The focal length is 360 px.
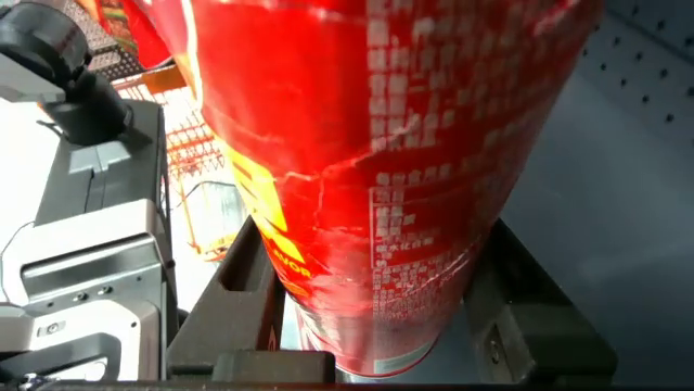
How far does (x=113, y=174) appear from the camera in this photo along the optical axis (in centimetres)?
45.6

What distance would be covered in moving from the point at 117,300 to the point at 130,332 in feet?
0.150

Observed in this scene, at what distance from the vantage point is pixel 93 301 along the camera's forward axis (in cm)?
37.7

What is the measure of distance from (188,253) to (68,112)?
92.0 centimetres

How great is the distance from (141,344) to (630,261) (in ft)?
1.381

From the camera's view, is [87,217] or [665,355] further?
[87,217]

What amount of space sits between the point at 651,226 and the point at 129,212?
510 millimetres

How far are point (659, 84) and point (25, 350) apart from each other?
606 millimetres

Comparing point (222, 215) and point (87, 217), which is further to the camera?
point (222, 215)

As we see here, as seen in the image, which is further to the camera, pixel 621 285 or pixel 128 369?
pixel 128 369

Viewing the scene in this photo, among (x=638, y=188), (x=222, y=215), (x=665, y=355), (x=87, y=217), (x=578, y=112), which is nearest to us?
(x=665, y=355)

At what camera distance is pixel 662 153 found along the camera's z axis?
286mm

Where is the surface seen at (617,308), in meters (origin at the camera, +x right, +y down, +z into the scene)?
(0.178, 0.076, 0.231)

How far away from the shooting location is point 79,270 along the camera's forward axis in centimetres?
39.0

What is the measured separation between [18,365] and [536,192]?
49.2cm

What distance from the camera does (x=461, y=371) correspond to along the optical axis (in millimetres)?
216

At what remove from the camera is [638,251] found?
9.96 inches

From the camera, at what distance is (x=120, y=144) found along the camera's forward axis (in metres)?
0.477

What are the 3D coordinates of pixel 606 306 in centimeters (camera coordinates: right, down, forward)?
(17.2, 7.5, 23.2)

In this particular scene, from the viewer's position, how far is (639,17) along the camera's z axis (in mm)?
278

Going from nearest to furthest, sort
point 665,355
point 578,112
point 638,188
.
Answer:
point 665,355
point 638,188
point 578,112

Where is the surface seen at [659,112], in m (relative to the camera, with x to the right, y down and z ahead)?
(0.250, -0.065, 0.281)

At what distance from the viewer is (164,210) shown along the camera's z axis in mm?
458
